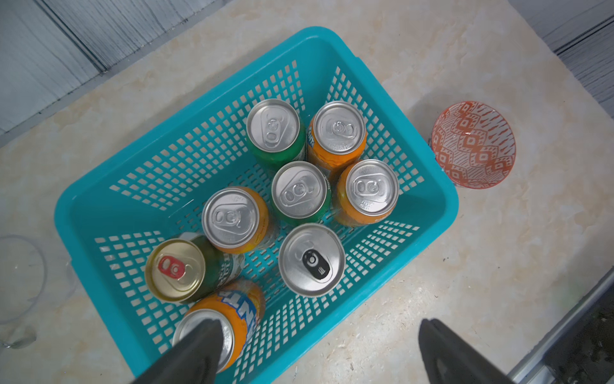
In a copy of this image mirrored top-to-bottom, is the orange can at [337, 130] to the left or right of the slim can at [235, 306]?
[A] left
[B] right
[B] right
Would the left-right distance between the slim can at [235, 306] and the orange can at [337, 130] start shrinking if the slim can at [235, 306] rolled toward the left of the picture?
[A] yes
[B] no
[B] no
